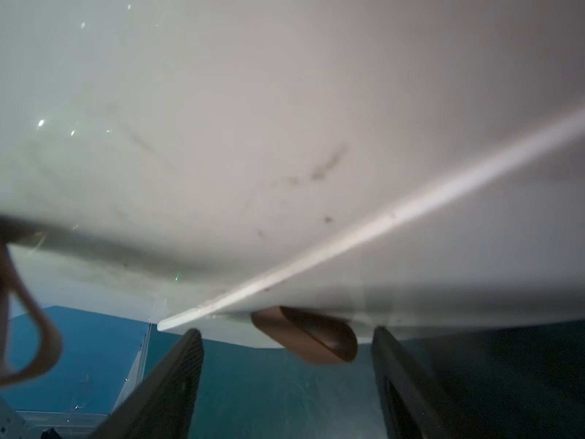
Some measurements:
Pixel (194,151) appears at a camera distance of 3.4 centimeters.
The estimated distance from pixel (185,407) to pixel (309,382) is 7.1 centimeters.
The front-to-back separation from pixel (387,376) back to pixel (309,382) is 4.9 centimeters.
